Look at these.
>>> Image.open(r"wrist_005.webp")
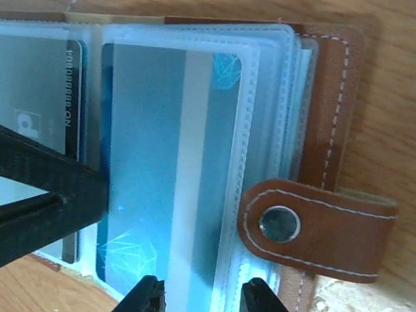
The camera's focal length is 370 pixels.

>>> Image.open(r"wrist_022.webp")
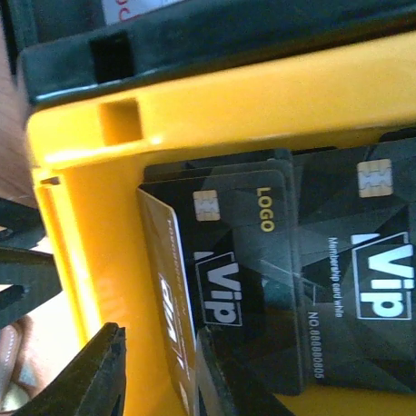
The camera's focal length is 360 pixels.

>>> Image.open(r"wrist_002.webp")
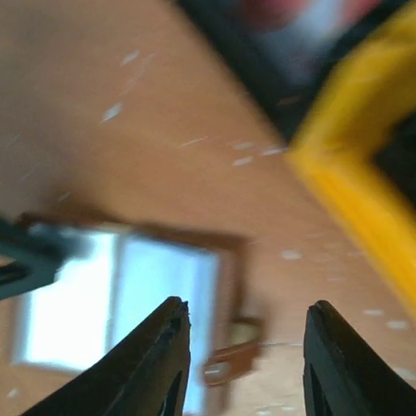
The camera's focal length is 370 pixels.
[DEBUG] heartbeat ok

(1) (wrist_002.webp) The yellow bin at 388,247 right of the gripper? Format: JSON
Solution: {"value": true}
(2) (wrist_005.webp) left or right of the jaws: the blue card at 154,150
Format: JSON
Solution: {"value": "left"}
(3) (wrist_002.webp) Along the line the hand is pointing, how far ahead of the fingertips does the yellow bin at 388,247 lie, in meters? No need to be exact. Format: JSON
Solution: {"value_m": 0.06}
